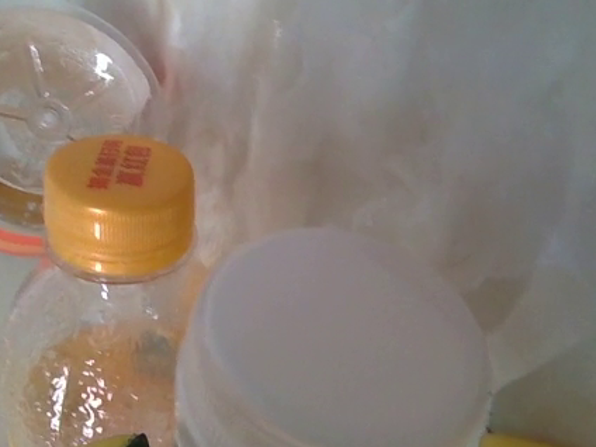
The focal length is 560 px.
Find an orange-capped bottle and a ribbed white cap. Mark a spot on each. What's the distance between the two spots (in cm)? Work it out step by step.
Orange-capped bottle: at (99, 318), depth ≈ 12.8 cm
Ribbed white cap: at (335, 374), depth ≈ 6.5 cm
Gap across the image ≈ 5.2 cm
Depth gap = 12.8 - 6.5 = 6.3 cm
Straight-line distance = √(gap across the image² + depth gap²) = √(5.2² + 6.3²) = 8.2 cm
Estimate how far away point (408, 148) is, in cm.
9.4
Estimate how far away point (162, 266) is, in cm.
11.5
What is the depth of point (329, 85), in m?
0.105
